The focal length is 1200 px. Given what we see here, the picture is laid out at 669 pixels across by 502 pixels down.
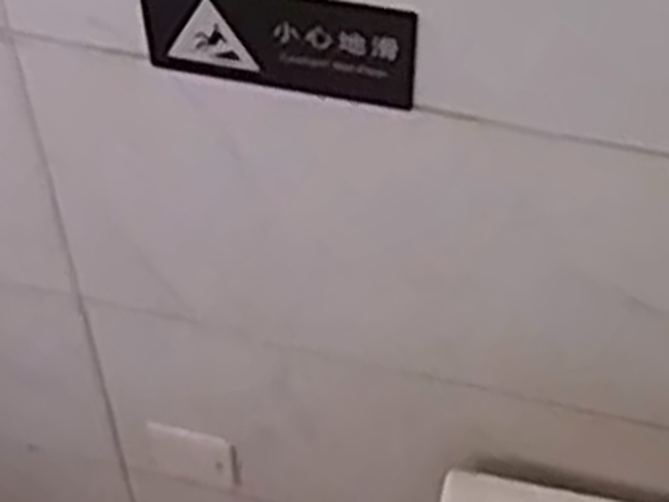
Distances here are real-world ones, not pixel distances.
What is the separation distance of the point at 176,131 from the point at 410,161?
173mm

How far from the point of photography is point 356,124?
0.796 m

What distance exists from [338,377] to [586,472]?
226mm

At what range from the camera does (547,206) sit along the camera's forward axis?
31.77 inches

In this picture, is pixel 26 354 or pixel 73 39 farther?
pixel 26 354

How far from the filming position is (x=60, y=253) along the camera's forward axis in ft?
3.347

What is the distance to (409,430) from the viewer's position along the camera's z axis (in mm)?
1027

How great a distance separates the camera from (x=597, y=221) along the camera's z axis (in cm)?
80.8

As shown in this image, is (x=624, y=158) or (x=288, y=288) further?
(x=288, y=288)

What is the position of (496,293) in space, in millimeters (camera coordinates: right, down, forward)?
(116, 31, 865)

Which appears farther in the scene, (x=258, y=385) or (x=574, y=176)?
(x=258, y=385)

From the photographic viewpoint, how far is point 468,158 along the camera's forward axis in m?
0.795

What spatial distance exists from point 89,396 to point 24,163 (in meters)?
0.287

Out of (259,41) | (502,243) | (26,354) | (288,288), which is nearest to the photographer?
(259,41)

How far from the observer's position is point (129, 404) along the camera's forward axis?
3.720 feet

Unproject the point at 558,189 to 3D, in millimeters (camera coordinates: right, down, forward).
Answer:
(148, -41, 795)

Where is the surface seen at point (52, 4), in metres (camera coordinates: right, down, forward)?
(-0.182, -0.159, 0.777)

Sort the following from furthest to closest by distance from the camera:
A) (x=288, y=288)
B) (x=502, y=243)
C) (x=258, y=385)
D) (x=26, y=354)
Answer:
(x=26, y=354) → (x=258, y=385) → (x=288, y=288) → (x=502, y=243)

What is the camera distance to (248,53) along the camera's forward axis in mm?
767

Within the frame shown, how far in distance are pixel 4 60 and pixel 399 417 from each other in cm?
43.1

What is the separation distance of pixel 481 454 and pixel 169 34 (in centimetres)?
46.9

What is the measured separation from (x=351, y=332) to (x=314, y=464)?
22.4cm

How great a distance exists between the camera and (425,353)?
0.943m
